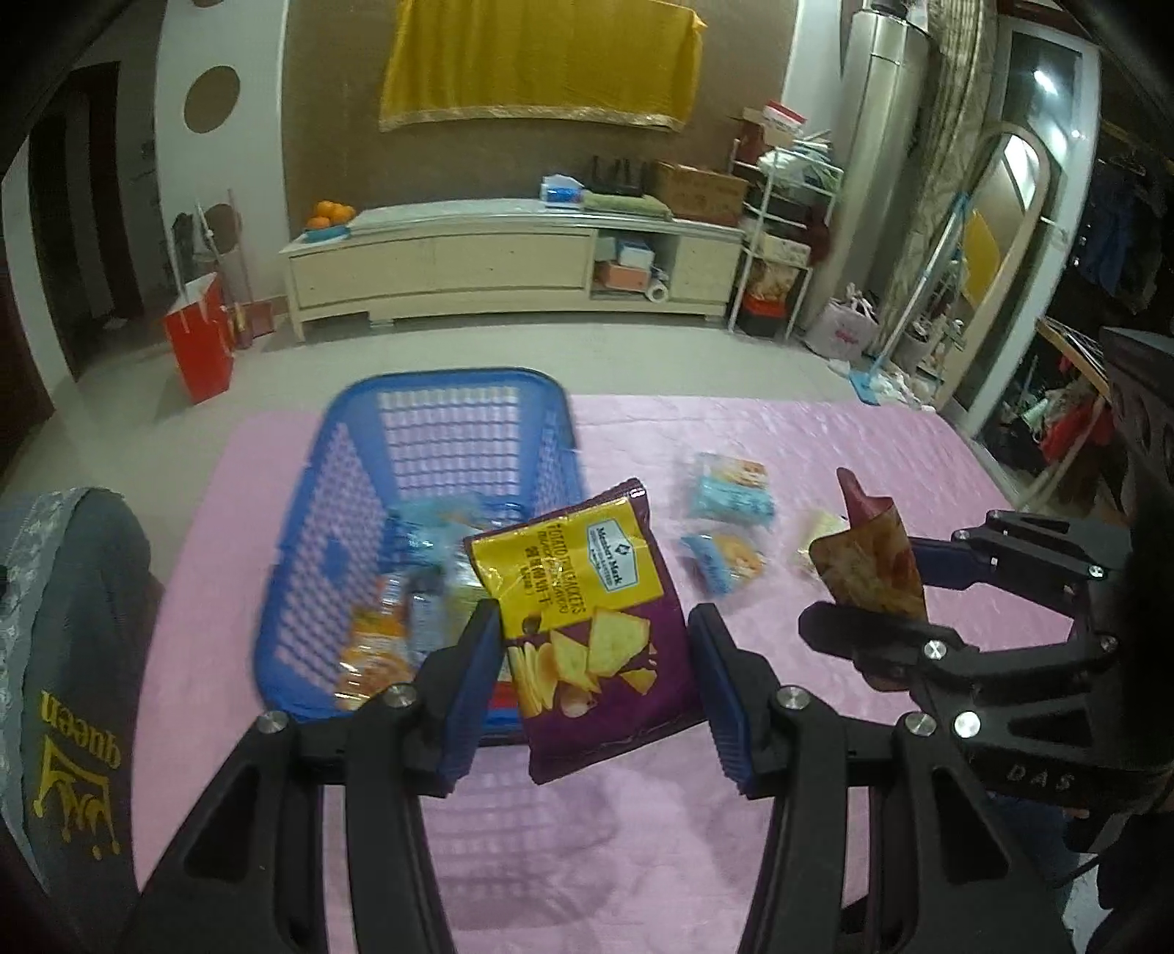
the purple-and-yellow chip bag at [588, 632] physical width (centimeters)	4.3
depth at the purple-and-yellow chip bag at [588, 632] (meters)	0.102
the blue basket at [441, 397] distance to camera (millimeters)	312
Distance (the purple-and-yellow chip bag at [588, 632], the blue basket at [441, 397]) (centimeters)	25.9
